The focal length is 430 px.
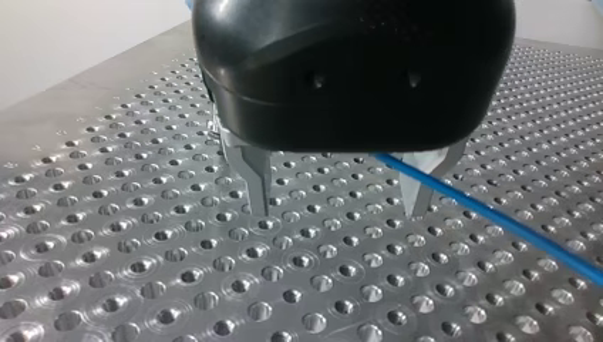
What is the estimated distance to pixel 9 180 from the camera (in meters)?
0.21

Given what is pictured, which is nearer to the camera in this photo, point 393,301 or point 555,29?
point 393,301

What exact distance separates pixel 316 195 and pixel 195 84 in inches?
6.75

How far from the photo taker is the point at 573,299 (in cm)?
18.1

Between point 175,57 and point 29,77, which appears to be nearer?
point 175,57

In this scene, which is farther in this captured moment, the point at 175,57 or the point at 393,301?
the point at 175,57

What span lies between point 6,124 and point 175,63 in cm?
15.8

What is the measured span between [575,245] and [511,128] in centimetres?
14.3

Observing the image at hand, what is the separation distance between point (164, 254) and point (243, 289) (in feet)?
0.12

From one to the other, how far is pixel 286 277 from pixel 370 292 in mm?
34

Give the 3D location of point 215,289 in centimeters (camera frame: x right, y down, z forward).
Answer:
(-3.4, 4.0, 16.3)

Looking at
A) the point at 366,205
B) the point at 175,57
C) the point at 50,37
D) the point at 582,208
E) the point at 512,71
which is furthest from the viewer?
the point at 50,37

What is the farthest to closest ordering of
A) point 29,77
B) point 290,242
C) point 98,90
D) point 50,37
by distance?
point 29,77
point 50,37
point 98,90
point 290,242

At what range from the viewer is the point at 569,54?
1.957 feet

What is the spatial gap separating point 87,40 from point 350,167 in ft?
3.70

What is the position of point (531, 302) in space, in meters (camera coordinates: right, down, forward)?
(0.092, 0.048, 0.177)

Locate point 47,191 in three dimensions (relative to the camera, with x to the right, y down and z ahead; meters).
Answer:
(-0.121, 0.003, 0.203)

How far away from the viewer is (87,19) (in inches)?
44.17

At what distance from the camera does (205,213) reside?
0.20 m

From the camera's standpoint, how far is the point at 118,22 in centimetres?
110.3

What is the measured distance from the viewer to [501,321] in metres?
0.17

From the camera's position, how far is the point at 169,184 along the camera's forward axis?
21.9 cm

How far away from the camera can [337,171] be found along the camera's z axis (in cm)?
25.0
